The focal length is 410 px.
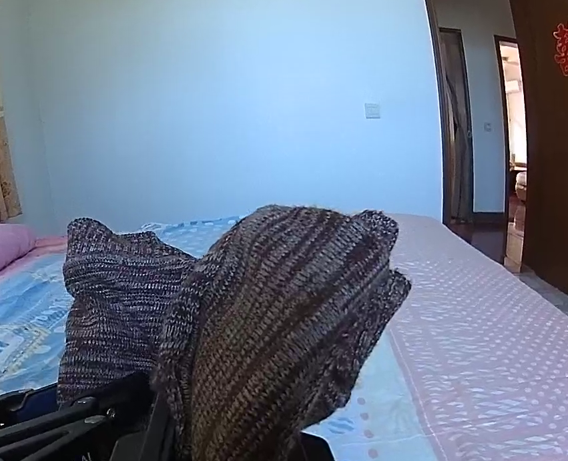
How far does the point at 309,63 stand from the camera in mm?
2317

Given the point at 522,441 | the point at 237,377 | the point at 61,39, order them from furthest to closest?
1. the point at 61,39
2. the point at 522,441
3. the point at 237,377

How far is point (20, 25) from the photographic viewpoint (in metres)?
2.048

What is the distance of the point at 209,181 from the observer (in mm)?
2442

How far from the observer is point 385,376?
0.483 metres

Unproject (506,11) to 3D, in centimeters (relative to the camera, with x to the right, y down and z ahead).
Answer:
(250.3, -246.9, 357.2)

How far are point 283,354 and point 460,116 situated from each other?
171.60 inches

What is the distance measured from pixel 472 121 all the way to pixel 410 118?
6.482 ft

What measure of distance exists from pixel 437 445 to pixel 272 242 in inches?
13.95

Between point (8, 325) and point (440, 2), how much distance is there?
444.5 cm

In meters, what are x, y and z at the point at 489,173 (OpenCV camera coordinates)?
(2.210, -0.670, 4.002)

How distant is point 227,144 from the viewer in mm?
2408

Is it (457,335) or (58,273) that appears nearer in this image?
(457,335)

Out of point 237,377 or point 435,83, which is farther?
point 435,83

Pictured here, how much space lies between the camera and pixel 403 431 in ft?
1.239

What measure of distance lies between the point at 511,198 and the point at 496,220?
1.284 ft

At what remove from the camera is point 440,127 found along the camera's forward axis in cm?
238.7

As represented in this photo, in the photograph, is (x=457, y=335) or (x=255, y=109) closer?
(x=457, y=335)

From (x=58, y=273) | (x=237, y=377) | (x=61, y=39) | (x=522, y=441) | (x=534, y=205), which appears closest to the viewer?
(x=237, y=377)

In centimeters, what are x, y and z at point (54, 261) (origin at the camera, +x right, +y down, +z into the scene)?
(-70.5, 7.8, 112.7)

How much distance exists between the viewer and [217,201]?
2463 millimetres

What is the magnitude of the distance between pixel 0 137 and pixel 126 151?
80.6 centimetres

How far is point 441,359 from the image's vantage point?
50.6 centimetres
